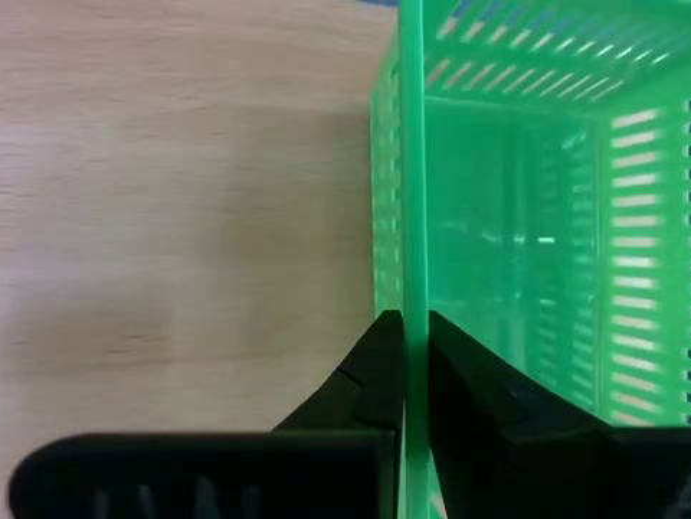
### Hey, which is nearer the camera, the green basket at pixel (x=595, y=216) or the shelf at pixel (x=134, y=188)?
shelf

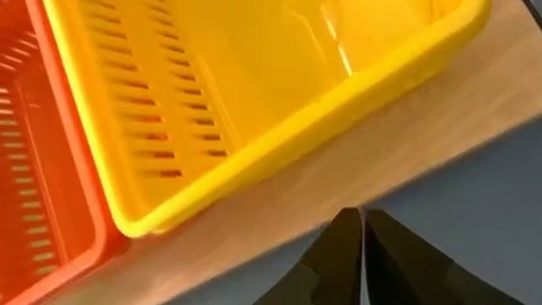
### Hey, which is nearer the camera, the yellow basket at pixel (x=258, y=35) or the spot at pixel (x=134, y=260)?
yellow basket at pixel (x=258, y=35)

